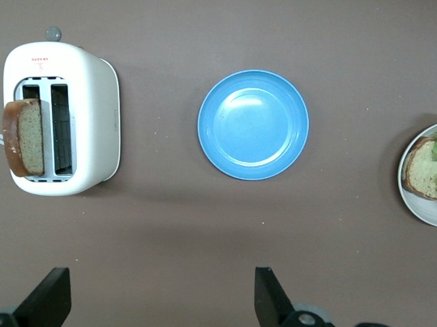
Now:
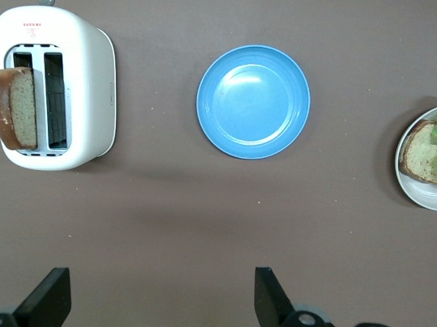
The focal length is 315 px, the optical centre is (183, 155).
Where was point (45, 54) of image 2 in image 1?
[52, 86]
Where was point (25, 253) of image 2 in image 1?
[33, 278]
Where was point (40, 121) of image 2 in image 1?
[47, 149]
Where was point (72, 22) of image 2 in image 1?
[77, 55]
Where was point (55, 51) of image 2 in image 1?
[61, 82]
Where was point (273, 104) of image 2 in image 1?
[273, 125]
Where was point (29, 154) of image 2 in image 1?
[36, 180]
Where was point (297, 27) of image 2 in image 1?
[293, 51]
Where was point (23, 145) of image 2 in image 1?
[31, 172]
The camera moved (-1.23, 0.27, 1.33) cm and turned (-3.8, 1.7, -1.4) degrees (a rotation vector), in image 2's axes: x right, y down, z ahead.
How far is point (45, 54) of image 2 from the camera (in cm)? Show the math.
In image 1: (52, 86)
Lens distortion: small
Corrected for the turn = (52, 86) rotated by (3.8, -1.7, 1.4) degrees = (41, 59)
Disparity in y = 59 − 54 = 5 px, too small to triangulate
Estimated depth ≈ 41.8 cm
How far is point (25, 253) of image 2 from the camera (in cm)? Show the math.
In image 1: (33, 278)
Lens distortion: small
Corrected for the turn = (33, 278) rotated by (3.8, -1.7, 1.4) degrees = (22, 252)
Disparity in x = 22 − 25 = -3 px, too small to triangulate
Estimated depth ≈ 63.6 cm
